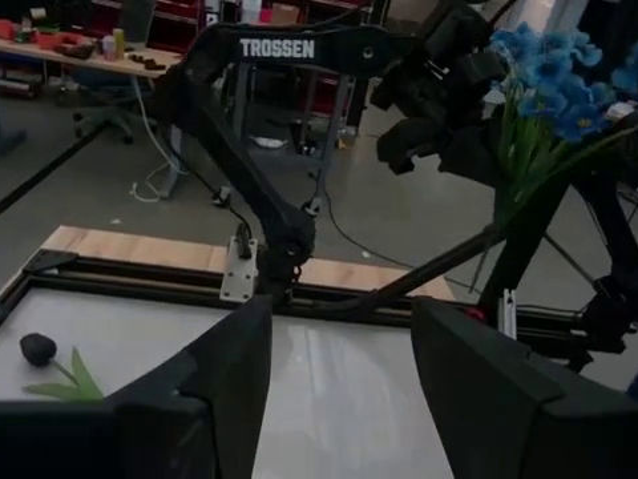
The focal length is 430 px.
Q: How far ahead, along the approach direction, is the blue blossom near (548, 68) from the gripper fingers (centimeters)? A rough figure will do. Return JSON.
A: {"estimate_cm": 29}
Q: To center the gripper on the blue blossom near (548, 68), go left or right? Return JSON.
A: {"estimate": "right"}
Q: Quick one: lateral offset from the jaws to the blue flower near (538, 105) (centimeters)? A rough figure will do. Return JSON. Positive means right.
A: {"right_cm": 19}
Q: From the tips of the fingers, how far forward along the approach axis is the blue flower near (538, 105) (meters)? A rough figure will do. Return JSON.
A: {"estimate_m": 0.30}
